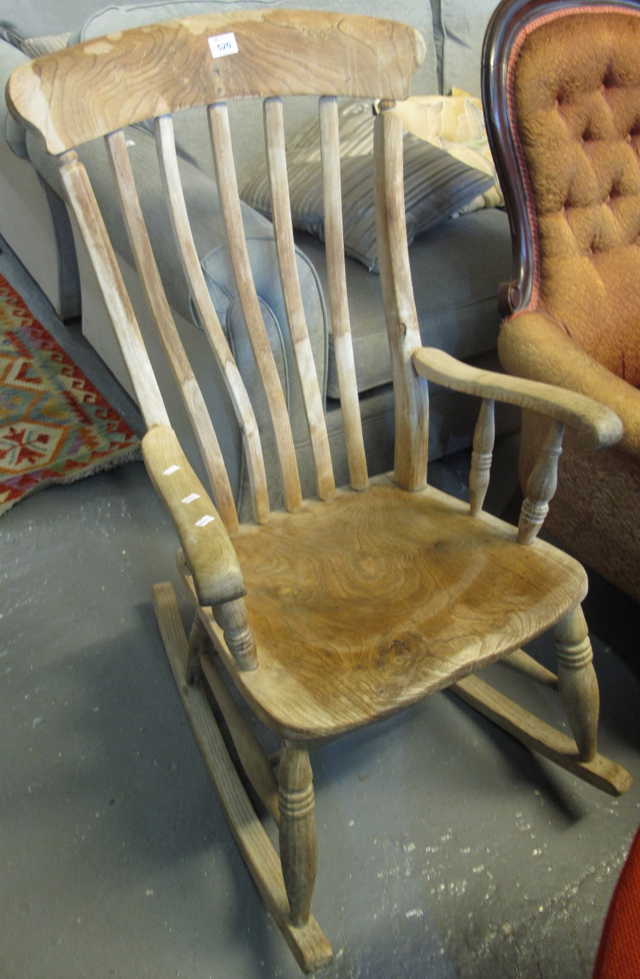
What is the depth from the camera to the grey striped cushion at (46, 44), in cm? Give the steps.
Edge pixels: (20, 47), (69, 41)
Actual size parallel to the image plane ≈ 11.9 cm
Apparent size = √((69 − 20)² + (47 − 41)²) = 49 px
Focal length ≈ 670 px
Depth = focal length × actual size ÷ apparent size = 670 × 11.9 ÷ 49 = 162.7 cm
